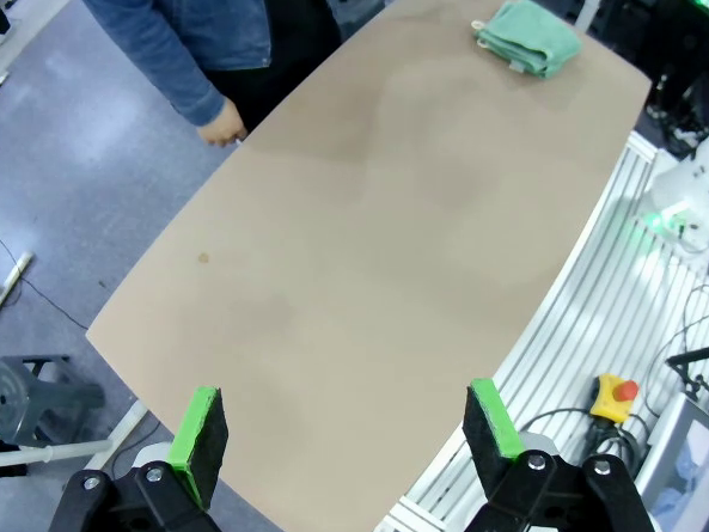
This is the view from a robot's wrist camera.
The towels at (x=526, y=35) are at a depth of 800 mm.
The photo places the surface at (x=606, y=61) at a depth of 813 mm.
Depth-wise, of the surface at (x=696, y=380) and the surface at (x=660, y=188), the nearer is the surface at (x=696, y=380).
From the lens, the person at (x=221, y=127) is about 753 mm away.
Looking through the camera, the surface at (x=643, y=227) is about 840 mm away.
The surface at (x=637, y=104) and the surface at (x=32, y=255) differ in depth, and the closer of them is the surface at (x=637, y=104).
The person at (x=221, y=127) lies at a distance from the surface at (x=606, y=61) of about 864 mm.
